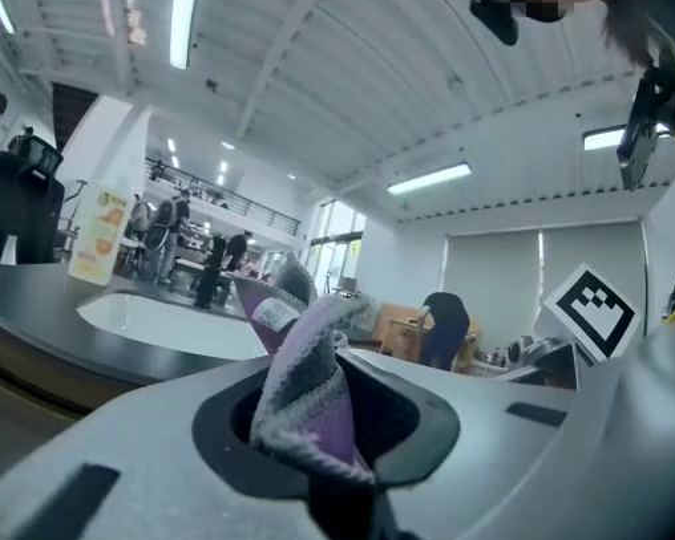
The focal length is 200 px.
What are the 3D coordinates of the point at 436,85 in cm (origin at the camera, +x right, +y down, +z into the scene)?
(99.2, -171.6, 136.8)

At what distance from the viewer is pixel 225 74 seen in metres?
1.488

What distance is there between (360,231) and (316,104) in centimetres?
355.5

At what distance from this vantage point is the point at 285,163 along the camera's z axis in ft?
9.631

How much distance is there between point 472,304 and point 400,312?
1.355 m

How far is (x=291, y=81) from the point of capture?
5.254 ft

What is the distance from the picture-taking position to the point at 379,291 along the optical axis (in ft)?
15.593

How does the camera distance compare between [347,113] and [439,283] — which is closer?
[347,113]

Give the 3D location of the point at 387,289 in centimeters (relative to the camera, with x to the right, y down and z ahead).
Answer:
(114.4, 46.4, 460.5)

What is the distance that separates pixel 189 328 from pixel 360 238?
17.117 feet

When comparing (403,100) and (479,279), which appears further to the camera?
(479,279)

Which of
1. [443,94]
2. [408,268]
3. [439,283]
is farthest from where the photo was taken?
[408,268]

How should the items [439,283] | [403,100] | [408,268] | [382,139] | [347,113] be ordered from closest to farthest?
1. [403,100]
2. [347,113]
3. [382,139]
4. [439,283]
5. [408,268]

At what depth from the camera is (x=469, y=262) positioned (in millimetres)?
3495

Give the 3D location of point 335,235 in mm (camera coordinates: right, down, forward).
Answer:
(-44, -909, 5236)

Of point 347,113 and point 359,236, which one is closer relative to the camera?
point 347,113

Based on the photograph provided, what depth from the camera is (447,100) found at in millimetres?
1490

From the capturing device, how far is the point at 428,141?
209.7cm

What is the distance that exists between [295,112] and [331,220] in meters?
3.312

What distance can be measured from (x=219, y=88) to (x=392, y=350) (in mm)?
4752

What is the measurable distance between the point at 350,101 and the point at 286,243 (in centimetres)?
389.5

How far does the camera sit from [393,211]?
4309 mm

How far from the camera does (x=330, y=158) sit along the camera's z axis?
2.901 m
